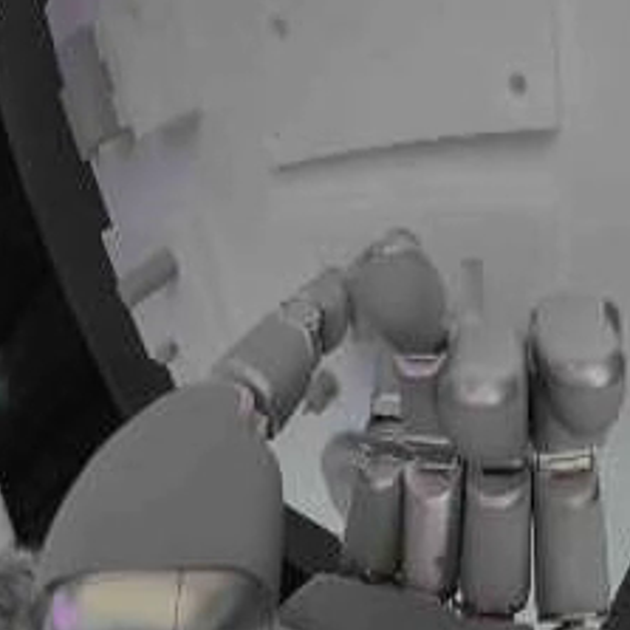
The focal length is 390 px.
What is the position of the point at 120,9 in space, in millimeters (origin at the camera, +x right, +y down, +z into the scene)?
(-99, -125, 161)

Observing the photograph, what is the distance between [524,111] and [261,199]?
116mm

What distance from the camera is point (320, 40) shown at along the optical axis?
0.380 feet

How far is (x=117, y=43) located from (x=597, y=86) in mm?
212

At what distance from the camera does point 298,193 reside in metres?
0.157

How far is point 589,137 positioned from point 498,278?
4.5cm

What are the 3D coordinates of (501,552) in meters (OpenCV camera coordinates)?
(0.045, 0.045, 0.078)

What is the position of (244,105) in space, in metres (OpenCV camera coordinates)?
(-0.030, -0.071, 0.156)

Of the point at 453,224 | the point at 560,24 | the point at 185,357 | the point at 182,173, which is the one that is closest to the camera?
the point at 560,24

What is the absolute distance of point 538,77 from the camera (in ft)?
0.269

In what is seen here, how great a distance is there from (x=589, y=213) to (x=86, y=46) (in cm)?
24.6

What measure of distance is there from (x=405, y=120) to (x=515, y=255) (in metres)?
0.047

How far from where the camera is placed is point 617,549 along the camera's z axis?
12.0 centimetres

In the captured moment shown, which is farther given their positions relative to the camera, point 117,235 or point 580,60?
point 117,235

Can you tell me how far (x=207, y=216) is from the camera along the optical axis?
203mm

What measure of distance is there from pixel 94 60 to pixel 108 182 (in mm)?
97

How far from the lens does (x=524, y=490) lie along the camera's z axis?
81mm

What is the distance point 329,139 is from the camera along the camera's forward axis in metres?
0.129

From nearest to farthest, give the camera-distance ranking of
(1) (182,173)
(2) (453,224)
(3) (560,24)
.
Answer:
(3) (560,24), (2) (453,224), (1) (182,173)

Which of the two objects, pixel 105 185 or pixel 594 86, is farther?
pixel 105 185

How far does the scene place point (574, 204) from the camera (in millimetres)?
94

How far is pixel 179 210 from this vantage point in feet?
0.711

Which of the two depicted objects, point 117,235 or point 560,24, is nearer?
point 560,24
